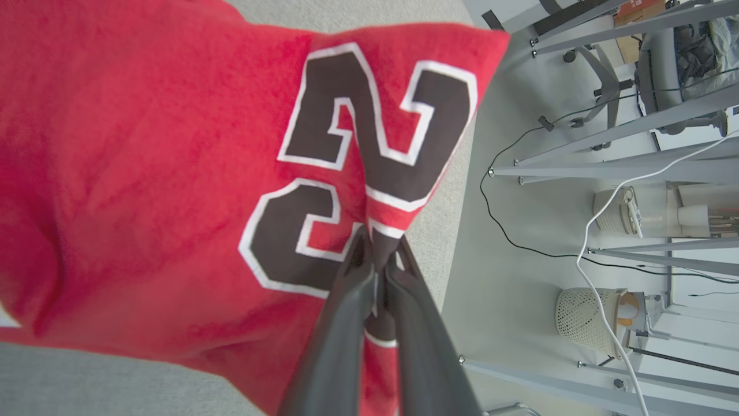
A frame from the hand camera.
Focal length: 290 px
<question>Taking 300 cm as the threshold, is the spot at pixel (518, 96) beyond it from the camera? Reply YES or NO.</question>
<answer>NO</answer>
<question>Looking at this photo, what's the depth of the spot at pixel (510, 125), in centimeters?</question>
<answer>Approximately 117.0 cm</answer>
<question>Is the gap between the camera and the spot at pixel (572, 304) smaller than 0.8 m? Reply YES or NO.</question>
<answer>NO</answer>
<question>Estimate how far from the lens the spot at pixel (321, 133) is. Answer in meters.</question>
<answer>Approximately 0.097 m</answer>
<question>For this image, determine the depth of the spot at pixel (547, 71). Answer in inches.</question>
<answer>Approximately 56.8 in</answer>
